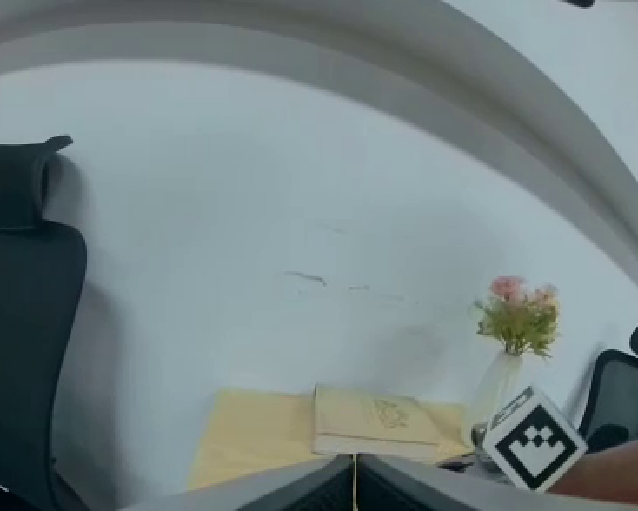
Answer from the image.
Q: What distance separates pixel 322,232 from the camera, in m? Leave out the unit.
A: 0.494
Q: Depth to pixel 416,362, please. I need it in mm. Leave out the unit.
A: 529
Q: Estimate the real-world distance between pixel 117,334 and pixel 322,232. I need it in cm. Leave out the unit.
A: 44.8
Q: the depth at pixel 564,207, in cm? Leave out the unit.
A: 56.7
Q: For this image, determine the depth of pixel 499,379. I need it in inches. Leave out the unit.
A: 14.5
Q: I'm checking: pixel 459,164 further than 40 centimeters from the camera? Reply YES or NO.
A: YES
